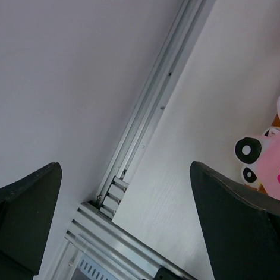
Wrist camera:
distance left right from fingers to the metal rail at (149, 108), in centimetres? Round it. Just the number. Positive means right.
+6

Is the metal rail at (149, 108) still farther away than 10 cm along the line the tool tip is pointing?
yep

